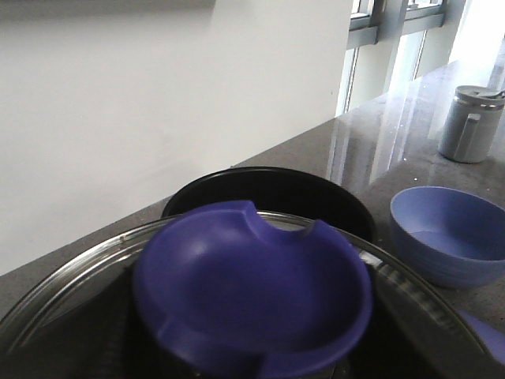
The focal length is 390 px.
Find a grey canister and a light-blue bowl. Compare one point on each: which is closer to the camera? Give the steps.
Grey canister: at (474, 114), depth ≈ 67.5 cm
Light-blue bowl: at (447, 232), depth ≈ 51.5 cm
Compare the depths: 51.5 < 67.5
Answer: light-blue bowl
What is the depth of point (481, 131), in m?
0.682
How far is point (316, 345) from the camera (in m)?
0.088
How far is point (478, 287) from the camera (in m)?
0.451
